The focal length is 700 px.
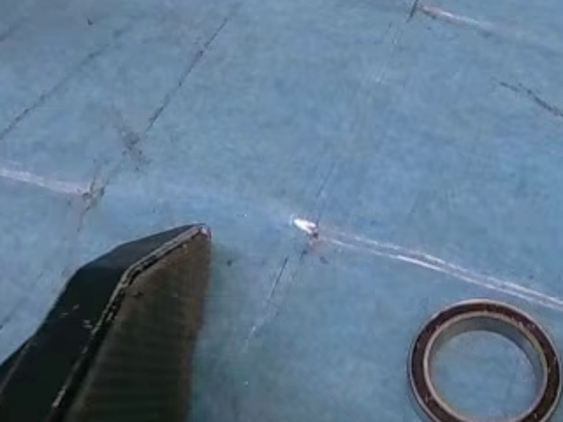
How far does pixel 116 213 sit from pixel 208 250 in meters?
0.02

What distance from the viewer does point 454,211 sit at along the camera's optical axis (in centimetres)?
11.1

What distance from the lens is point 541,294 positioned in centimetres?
10.1

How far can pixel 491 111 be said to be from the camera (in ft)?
0.41

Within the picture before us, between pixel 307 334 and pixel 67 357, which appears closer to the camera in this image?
pixel 67 357

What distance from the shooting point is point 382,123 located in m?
0.12

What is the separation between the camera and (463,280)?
0.340 ft

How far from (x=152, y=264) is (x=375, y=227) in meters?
0.04

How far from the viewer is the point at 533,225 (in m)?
0.11

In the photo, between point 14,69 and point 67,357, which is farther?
point 14,69

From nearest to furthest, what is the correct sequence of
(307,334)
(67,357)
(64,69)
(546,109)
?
(67,357), (307,334), (546,109), (64,69)

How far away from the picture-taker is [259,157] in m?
0.12

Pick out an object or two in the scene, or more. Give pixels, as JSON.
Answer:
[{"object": "small dark-rimmed metal ring", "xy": [484, 371]}]

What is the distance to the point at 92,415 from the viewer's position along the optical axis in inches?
2.67

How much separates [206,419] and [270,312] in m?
0.02

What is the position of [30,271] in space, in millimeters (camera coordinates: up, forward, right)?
(-9, 114, -39)

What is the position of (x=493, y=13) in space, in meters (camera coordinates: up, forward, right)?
(0.042, 0.143, 0.045)

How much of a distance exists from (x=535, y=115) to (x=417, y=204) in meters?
0.03
